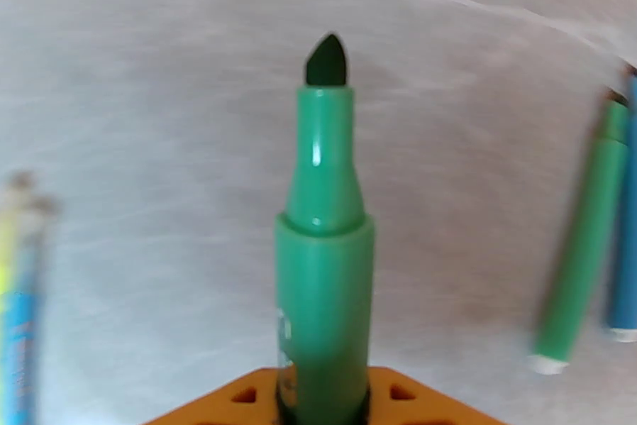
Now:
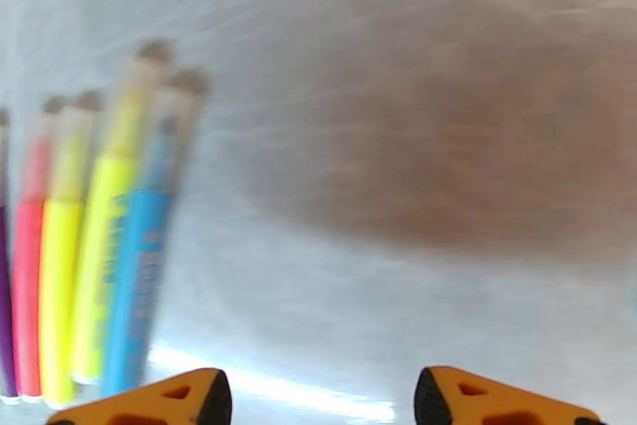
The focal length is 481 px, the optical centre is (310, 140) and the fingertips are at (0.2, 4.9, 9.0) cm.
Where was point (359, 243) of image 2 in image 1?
[181, 334]
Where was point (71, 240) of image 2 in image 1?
out of view
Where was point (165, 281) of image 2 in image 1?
[41, 366]
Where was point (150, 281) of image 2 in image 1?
[27, 365]
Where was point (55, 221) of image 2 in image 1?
out of view
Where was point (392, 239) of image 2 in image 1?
[208, 330]
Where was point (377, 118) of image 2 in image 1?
[187, 227]
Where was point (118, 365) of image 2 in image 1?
out of view
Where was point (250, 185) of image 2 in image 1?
[94, 288]
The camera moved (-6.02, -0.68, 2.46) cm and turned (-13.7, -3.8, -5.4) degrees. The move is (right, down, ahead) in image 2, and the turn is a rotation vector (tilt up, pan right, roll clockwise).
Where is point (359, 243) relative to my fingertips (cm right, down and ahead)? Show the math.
In image 1: (181, 334)
Lens distortion: too large to triangulate
Depth ≈ 16.2 cm
Right of the camera = (x - centre x) * depth / focal length = (359 - 310) * 16.2 / 481 = 1.7 cm
Down from the camera = (y - centre y) * depth / focal length = (243 - 140) * 16.2 / 481 = 3.5 cm
Offset = (right, down, depth) - fingertips = (1.7, 3.5, 16.2) - (0.2, 4.9, 9.0) = (1.5, -1.4, 7.2) cm
Between the fingers? no
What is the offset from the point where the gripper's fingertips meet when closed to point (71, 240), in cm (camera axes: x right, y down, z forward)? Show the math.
In image 1: out of view, so can't triangulate
Depth ≈ 16.3 cm
Right of the camera ≈ -9.2 cm
Down from the camera ≈ 3.8 cm
Offset = (right, down, depth) - fingertips = (-9.2, 3.8, 16.3) - (0.2, 4.9, 9.0) = (-9.4, -1.1, 7.3) cm
Between the fingers? no
